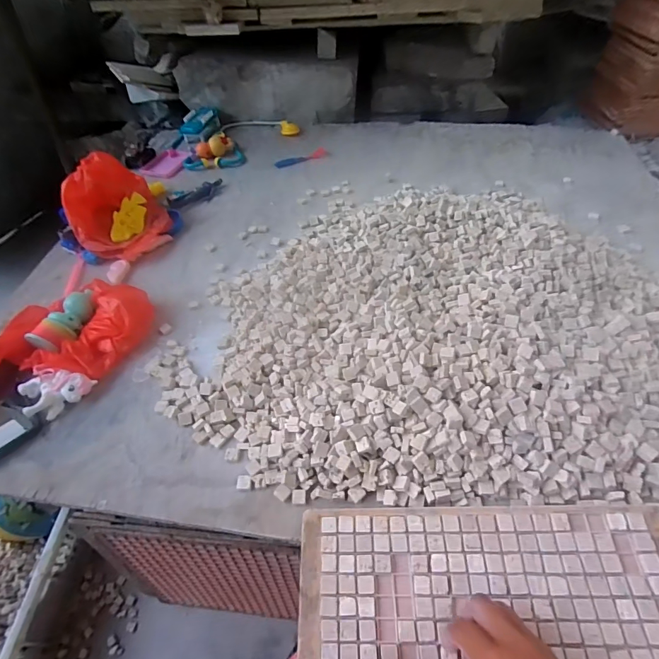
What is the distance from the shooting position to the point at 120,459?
517mm

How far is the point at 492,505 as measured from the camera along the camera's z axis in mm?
429

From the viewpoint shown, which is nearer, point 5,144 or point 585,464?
point 585,464

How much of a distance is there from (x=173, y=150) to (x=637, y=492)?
1097 millimetres

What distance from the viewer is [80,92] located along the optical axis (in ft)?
3.807

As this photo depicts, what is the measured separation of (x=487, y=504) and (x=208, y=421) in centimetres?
34.4

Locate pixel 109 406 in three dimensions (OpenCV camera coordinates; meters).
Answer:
(-0.302, 0.106, 0.561)

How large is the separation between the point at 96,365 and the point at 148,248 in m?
0.273

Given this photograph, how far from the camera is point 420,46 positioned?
1076mm

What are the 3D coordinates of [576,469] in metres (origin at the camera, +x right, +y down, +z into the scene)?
(0.256, 0.145, 0.423)

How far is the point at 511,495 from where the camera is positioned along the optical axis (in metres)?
0.434

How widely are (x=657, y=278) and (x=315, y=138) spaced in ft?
2.569

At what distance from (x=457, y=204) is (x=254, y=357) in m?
0.423

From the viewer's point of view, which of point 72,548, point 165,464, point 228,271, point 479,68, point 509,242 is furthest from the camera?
point 479,68

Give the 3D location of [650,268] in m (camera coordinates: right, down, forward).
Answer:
(0.494, -0.094, 0.628)

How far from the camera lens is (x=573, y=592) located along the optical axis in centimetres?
36.6

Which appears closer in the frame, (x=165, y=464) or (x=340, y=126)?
(x=165, y=464)

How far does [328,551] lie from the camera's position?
0.412 metres

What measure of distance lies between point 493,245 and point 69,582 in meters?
1.032

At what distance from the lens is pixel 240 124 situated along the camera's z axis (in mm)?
1096

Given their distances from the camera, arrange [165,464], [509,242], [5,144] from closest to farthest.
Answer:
1. [165,464]
2. [509,242]
3. [5,144]

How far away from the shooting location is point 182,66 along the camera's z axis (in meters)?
1.021

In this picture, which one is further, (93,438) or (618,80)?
(618,80)
